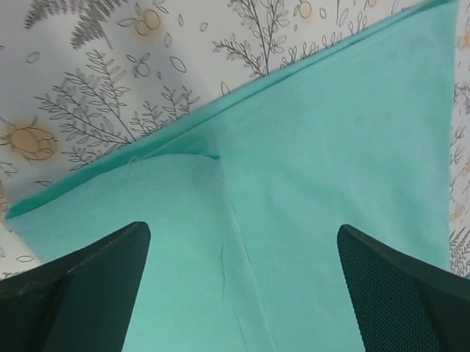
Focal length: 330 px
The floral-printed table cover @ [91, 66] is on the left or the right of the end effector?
left

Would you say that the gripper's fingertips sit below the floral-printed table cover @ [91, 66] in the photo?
yes

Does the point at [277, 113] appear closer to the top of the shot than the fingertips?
yes

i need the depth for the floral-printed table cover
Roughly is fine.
16 cm

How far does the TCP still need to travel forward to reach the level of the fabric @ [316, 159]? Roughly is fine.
10 cm

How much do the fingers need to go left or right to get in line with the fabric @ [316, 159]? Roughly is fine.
6 cm to the right

